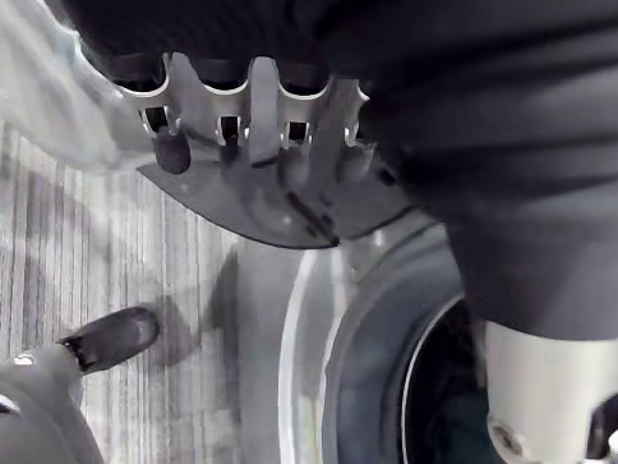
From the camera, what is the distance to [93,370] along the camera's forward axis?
1.710 ft

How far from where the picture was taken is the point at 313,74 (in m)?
0.115

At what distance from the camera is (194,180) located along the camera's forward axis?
0.239 metres

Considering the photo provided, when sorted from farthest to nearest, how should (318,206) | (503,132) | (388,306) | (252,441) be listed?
(252,441) → (388,306) → (318,206) → (503,132)

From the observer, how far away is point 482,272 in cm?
7.1

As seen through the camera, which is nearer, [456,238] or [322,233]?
[456,238]

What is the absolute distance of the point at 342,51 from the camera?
0.210ft

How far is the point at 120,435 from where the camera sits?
541 mm

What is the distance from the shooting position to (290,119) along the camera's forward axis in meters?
0.146

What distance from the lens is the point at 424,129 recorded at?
6.2cm

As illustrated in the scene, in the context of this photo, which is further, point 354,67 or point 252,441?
point 252,441

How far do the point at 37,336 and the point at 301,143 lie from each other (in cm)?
54.9

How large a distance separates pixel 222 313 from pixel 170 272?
0.105 metres

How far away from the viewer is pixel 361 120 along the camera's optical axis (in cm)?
7.6

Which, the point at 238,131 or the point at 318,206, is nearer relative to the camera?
the point at 238,131

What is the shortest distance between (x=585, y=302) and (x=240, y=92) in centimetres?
12.1

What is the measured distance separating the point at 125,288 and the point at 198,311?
0.112 m

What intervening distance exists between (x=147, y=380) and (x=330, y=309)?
0.353 m

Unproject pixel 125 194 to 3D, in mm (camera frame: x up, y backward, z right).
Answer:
(57, -603, -285)

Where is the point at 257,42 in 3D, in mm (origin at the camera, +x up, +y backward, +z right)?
(39, -80, -11)

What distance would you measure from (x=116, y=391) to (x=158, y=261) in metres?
0.193

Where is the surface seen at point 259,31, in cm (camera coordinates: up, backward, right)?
(3.9, -7.6, -1.0)

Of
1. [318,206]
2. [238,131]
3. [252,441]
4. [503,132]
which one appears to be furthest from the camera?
[252,441]
